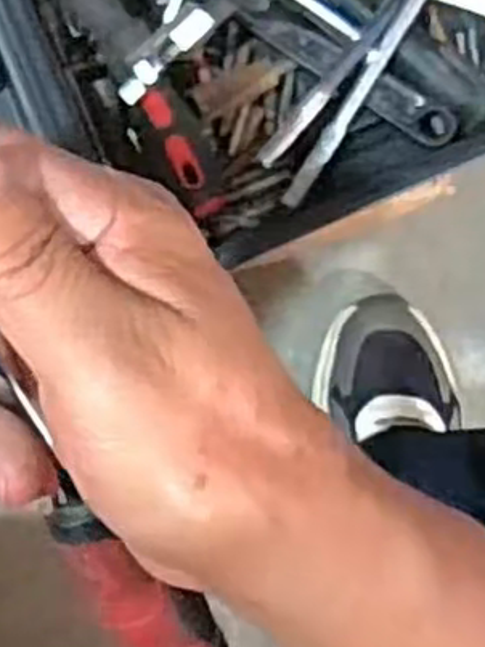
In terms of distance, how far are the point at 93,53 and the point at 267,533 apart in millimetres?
362

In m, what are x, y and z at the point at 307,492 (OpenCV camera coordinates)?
(0.013, 0.035, 0.222)

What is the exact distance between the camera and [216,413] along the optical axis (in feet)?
0.678

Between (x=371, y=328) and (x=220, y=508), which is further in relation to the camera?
(x=371, y=328)

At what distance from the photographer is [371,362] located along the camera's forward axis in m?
0.736

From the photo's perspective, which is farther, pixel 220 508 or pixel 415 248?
pixel 415 248

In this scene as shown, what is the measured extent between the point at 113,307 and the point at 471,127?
1.159ft

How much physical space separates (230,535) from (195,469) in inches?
0.70

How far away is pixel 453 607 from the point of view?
22.9 centimetres

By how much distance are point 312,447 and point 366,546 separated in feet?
0.077

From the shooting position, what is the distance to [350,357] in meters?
0.739

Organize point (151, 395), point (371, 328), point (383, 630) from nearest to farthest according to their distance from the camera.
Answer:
1. point (151, 395)
2. point (383, 630)
3. point (371, 328)

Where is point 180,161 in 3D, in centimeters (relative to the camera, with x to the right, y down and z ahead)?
(-2.9, -7.8, 48.3)

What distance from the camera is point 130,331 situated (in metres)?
0.200

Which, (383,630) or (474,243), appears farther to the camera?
(474,243)

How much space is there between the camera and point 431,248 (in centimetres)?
78.1

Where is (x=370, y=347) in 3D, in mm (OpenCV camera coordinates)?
(88, 16, 739)

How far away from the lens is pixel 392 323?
75.0 cm

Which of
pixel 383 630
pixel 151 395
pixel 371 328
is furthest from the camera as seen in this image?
pixel 371 328

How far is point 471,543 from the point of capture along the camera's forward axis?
9.48 inches

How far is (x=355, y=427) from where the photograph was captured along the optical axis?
71.1cm

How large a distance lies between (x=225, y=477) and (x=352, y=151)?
0.332 metres

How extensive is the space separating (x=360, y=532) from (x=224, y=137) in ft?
1.087
